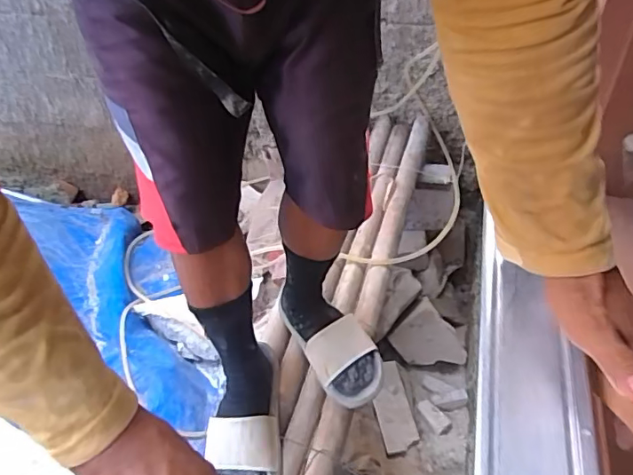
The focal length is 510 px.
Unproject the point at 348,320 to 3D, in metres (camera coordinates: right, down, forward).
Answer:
(0.054, 0.139, 0.875)

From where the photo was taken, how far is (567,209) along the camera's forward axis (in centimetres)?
34.4

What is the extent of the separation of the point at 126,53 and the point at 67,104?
51.04 inches

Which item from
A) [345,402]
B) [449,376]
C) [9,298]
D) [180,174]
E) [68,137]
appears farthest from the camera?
[68,137]

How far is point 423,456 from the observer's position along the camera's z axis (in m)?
1.062

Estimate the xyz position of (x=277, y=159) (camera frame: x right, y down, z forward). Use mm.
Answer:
(-120, -240, 1550)

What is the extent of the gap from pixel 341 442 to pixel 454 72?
2.076ft

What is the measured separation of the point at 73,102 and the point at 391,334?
1240 mm

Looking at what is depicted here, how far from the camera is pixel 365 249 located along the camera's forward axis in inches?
41.90

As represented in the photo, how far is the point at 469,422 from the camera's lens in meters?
1.104

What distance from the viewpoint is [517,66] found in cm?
32.2

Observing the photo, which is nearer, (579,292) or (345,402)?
(579,292)

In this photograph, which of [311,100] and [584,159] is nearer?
[584,159]

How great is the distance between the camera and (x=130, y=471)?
308mm

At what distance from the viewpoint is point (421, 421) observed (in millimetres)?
1116

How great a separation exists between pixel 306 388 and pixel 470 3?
2.258 feet

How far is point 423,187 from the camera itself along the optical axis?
1237 mm

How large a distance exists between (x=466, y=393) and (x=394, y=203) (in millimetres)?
445

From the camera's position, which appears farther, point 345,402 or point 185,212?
point 345,402

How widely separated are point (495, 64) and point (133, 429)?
1.062 feet

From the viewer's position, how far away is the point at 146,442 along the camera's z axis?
0.315 meters

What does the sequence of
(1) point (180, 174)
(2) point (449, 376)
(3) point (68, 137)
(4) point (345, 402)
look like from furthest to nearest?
1. (3) point (68, 137)
2. (2) point (449, 376)
3. (4) point (345, 402)
4. (1) point (180, 174)

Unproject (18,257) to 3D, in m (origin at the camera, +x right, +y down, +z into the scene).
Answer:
(-0.180, 0.012, 0.306)
